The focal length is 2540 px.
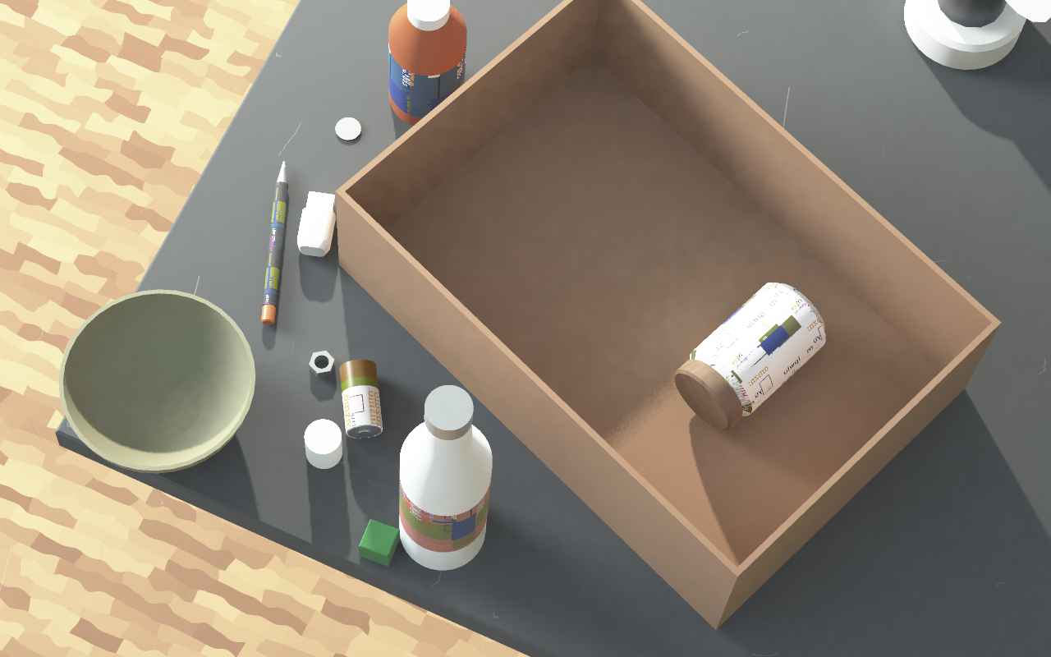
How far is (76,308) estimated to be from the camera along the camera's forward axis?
9.104 ft

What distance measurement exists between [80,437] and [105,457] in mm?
23

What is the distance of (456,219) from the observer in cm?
185.5

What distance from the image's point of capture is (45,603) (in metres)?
2.642

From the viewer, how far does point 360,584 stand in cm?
266.6

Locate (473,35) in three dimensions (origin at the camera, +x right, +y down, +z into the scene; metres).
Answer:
(-0.039, -0.222, 1.920)

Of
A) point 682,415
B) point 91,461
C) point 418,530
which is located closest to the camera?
point 418,530

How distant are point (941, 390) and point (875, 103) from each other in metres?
0.279

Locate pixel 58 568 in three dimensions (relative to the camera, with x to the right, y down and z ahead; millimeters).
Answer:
(-489, 252, 2657)

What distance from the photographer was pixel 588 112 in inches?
74.60

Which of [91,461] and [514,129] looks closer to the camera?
[514,129]

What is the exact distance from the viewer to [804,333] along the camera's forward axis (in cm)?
177.4

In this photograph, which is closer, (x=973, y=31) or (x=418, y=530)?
(x=418, y=530)

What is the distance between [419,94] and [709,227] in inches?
9.20

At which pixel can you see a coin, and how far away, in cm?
(348, 129), 188.1 cm

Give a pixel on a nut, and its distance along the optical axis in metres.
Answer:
(321, 356), 1.804 metres

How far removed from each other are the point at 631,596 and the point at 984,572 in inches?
9.78

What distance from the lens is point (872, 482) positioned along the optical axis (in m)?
1.792

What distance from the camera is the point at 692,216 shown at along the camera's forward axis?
6.119ft
